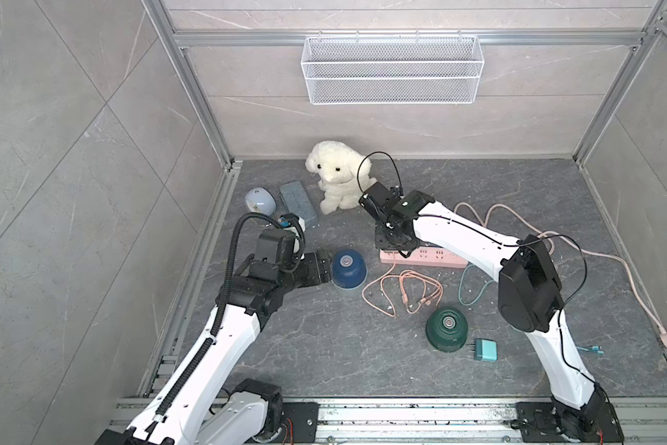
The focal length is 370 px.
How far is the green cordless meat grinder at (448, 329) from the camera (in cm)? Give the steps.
Edges: (448, 306), (448, 352)
Real size ≈ 9.1 cm
Size in pixels = 352 − 306 = 46 px
Depth = focal length × real size / size in pixels = 370 × 9.1 / 46 = 73.2 cm
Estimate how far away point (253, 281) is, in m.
0.58
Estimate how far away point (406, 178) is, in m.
1.18
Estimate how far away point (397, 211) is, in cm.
67.2
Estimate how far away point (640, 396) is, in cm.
78.8
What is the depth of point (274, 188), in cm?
114.8
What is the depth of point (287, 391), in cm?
79.7
